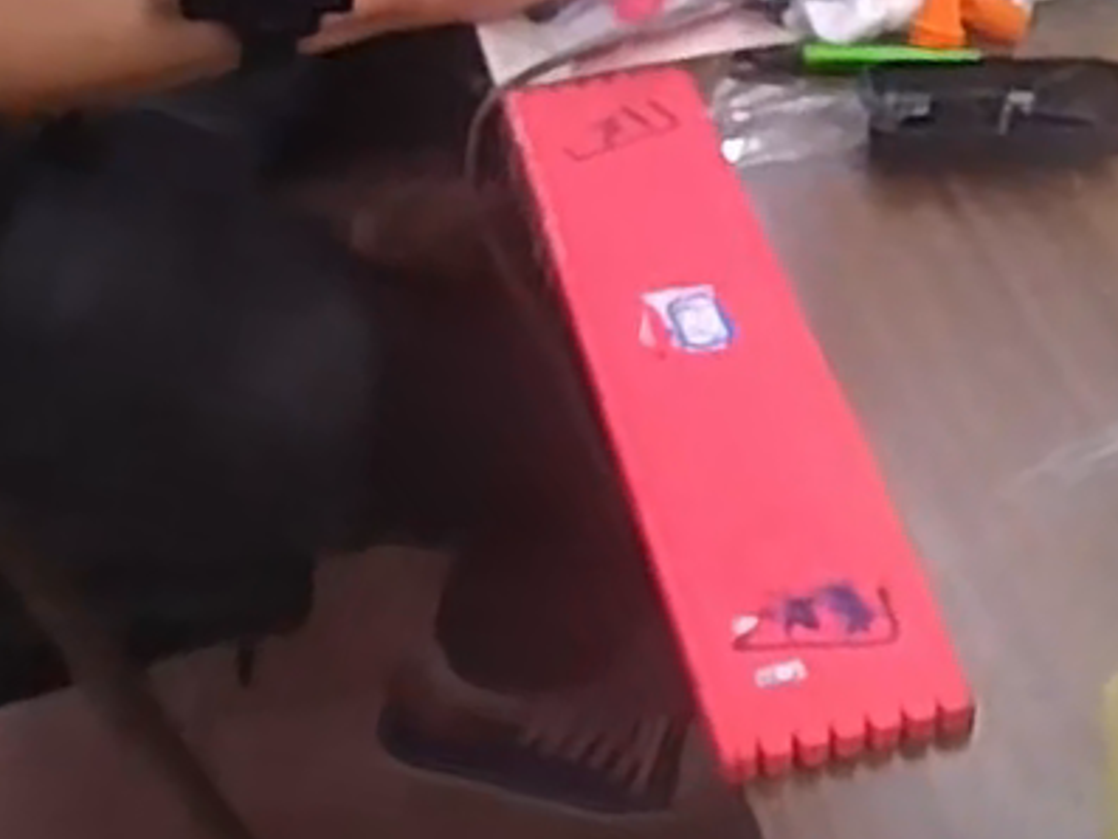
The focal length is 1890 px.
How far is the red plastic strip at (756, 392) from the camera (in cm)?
68.4
